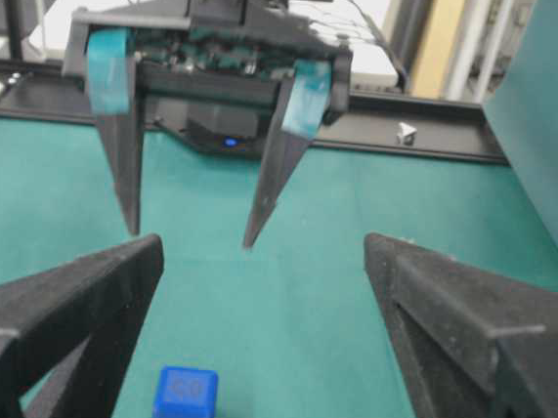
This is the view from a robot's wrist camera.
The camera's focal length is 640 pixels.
Input: For this image, determine the depth of the spot at pixel 516,5.
A. 207 cm
B. 321 cm
Output: A. 207 cm
Input: the spot at pixel 268,234 further than 87 cm from cam
A. Yes
B. No
Output: B. No
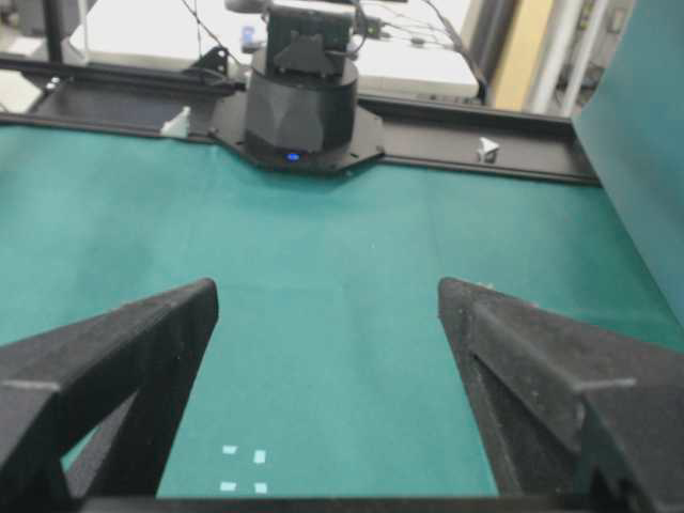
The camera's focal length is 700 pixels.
Input: For this image, determine the depth of the spot at pixel 174,18.
A. 110 cm
B. 71 cm
Output: A. 110 cm
Input: the spot at pixel 98,197 further than 100 cm from cam
A. Yes
B. No
Output: B. No
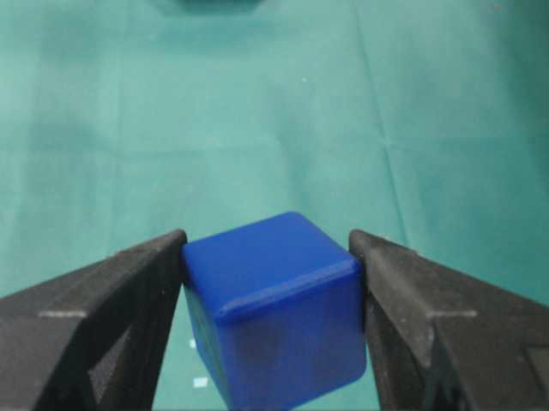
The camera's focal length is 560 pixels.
Input: For this image, determine the depth of the spot at pixel 159,133.
A. 95 cm
B. 47 cm
Output: B. 47 cm
Input: the spot at pixel 301,301 further than 20 cm from cam
A. No
B. Yes
Output: A. No
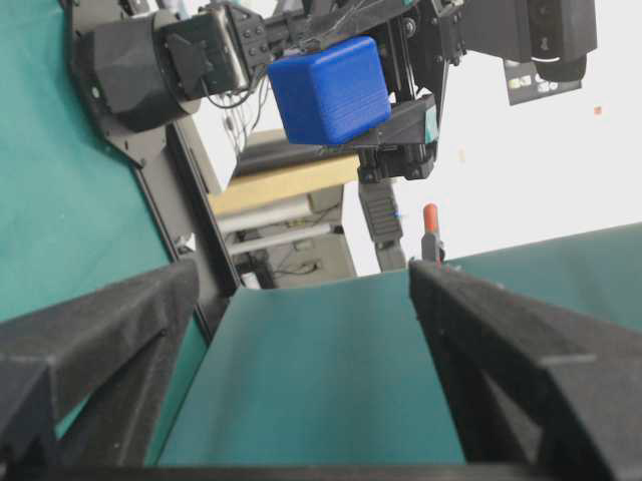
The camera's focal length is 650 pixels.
Input: For this image, determine the depth of the spot at pixel 349,180.
A. 109 cm
B. 53 cm
C. 224 cm
Output: C. 224 cm
Input: the spot at pixel 93,130 further than 130 cm from cam
A. No
B. Yes
Output: A. No
